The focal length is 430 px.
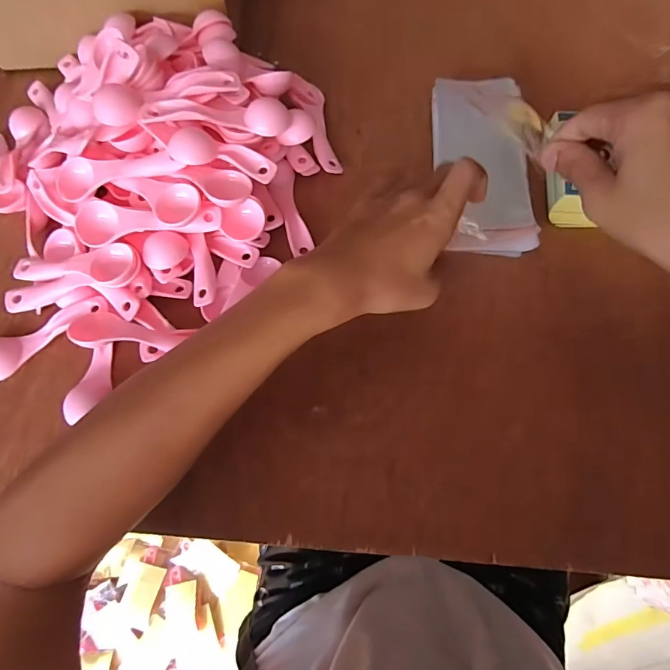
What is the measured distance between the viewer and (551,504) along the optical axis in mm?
292

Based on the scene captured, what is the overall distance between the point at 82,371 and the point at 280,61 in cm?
37.8

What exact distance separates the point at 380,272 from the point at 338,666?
0.352 metres

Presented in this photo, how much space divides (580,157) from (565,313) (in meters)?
0.133

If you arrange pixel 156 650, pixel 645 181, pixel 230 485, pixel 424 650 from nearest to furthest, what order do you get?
1. pixel 645 181
2. pixel 230 485
3. pixel 424 650
4. pixel 156 650

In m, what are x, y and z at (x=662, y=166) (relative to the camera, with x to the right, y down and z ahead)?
(0.163, -0.083, 0.216)

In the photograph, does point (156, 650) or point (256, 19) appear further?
point (156, 650)

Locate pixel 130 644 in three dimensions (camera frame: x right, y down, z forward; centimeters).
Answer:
(-33.9, 51.7, 69.8)

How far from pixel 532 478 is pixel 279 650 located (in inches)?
12.16

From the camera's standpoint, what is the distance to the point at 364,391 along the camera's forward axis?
32.6 cm

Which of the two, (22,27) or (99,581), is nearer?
(22,27)

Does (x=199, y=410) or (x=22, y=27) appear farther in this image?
(x=22, y=27)

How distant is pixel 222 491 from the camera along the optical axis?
11.84 inches

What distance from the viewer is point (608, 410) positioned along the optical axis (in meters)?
0.319

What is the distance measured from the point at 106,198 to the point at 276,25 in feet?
0.937

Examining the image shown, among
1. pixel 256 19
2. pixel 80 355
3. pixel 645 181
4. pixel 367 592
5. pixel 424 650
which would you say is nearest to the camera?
pixel 645 181

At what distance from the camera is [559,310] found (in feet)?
1.157

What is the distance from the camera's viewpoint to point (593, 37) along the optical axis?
1.575ft

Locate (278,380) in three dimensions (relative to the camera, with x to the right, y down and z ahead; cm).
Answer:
(-4.3, 3.6, 33.2)

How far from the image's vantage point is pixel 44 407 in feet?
1.095

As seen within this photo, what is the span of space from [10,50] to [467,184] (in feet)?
1.675

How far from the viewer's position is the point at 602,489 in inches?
11.63

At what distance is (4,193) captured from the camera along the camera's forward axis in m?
0.394
